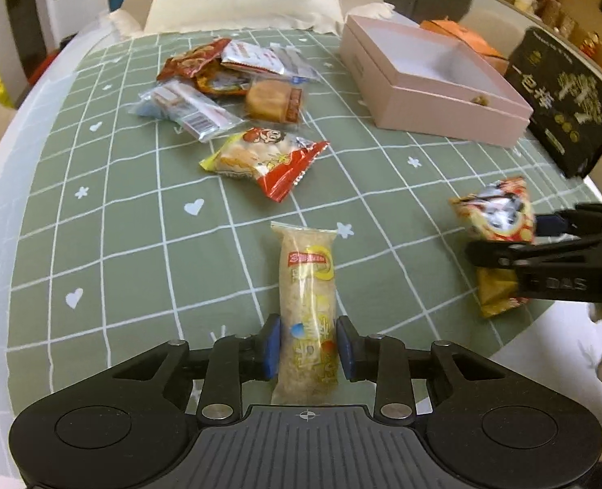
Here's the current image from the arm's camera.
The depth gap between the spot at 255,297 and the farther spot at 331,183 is 2.3in.
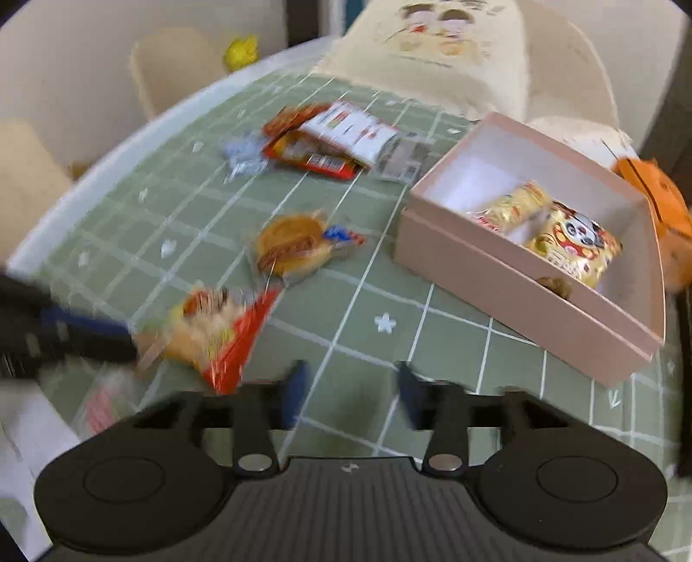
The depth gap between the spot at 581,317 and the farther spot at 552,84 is 11.7in.
